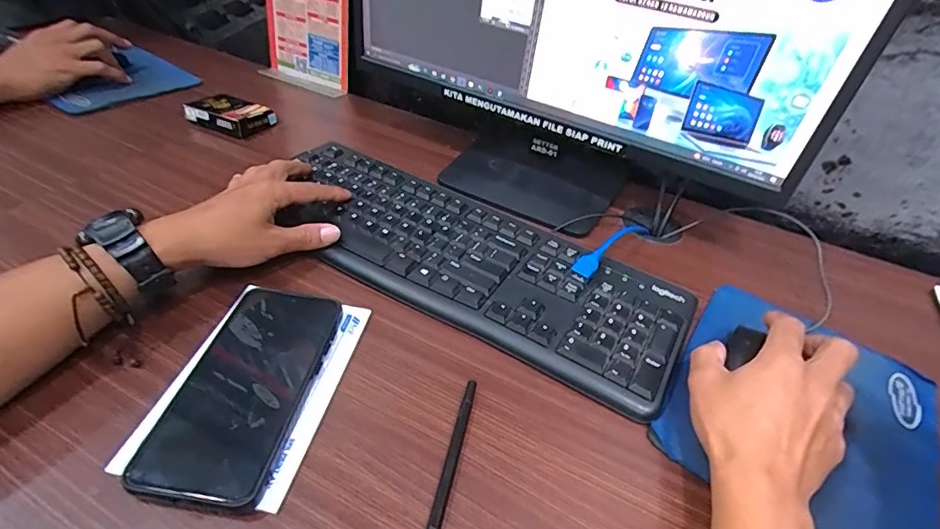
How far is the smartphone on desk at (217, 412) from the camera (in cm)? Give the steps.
Opposite edges: (279, 291), (183, 500)
Physical span ≈ 15.8 cm
Span in pixels = sqrt((279 - 183)^2 + (500 - 291)^2) = 230 px
Focal length ≈ 470 px
Depth = focal length * physical span / span in pixels = 470 * 15.8 / 230 = 32.3 cm
